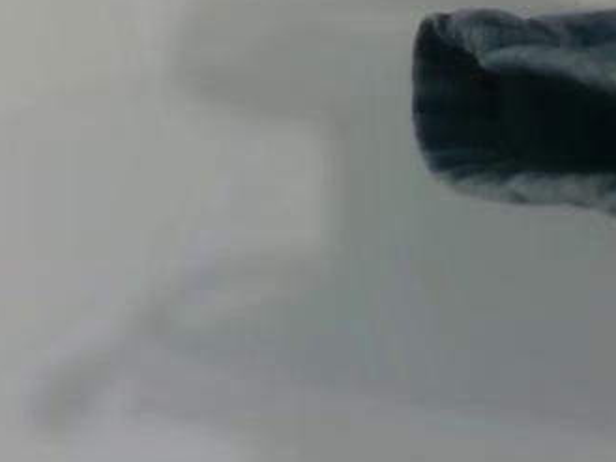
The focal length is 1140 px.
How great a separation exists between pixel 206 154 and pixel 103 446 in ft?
0.23

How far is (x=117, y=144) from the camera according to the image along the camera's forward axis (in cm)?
26.2

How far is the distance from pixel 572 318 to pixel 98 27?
4.96 inches

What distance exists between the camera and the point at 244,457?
261mm

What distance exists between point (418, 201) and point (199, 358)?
61 millimetres

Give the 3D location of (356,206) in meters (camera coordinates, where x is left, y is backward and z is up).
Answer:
(-0.011, -0.261, 0.006)

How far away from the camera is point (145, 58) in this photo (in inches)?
10.33

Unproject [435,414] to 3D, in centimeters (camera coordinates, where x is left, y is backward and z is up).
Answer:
(-2.9, -26.1, -4.2)

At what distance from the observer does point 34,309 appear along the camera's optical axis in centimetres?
26.3

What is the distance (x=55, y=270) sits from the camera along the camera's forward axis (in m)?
0.26

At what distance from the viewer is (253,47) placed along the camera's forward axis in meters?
0.26

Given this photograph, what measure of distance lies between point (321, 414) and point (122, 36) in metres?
0.10

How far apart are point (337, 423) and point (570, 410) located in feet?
0.17

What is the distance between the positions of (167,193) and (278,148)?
27 mm

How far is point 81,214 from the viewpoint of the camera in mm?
263

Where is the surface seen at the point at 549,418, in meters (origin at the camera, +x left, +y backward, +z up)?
(-0.055, -0.260, -0.043)

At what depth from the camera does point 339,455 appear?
261mm

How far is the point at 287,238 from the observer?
261 millimetres
